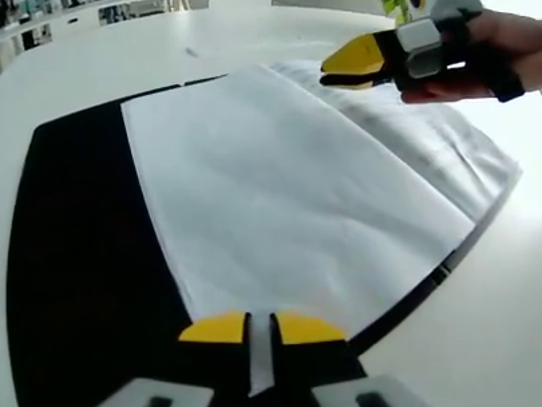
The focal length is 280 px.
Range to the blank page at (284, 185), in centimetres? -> 18.7
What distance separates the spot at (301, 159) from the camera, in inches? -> 8.1
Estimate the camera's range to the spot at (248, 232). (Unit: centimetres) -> 15.9
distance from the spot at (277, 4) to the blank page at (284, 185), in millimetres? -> 3783
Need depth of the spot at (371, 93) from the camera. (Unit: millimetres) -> 305
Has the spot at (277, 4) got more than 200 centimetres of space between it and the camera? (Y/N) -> Y
